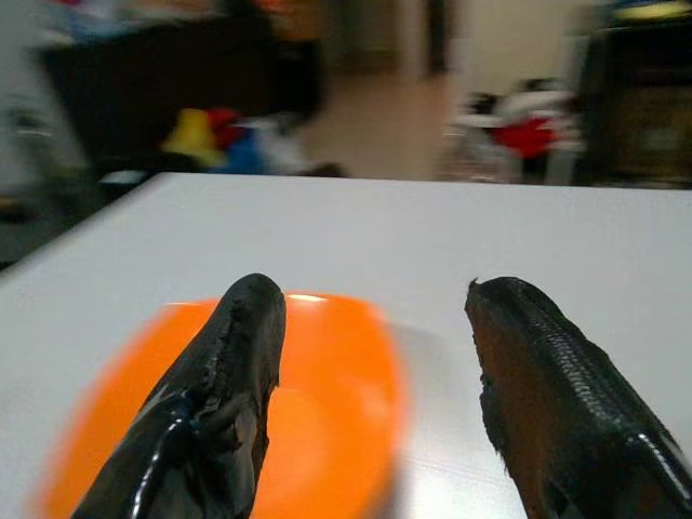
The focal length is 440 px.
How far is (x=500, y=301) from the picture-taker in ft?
0.277

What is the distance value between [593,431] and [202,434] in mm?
52

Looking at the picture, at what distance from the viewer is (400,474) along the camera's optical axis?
0.803 feet

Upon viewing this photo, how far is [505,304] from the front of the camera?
0.270 feet

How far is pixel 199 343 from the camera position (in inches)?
2.80

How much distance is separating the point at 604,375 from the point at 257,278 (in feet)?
0.226

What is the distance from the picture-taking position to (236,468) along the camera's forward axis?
6.4 cm

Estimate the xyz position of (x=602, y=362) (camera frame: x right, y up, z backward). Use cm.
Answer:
(3.9, -1.6, -6.7)

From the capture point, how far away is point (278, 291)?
0.102 m

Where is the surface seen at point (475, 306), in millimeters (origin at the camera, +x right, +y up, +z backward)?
(28, -11, -96)

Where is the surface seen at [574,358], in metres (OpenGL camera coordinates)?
(0.034, -0.015, -0.065)

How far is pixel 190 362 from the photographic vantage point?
0.066 m

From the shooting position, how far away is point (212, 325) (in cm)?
7.5

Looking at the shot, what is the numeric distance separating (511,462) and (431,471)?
183mm

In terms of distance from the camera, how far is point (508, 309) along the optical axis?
80 mm
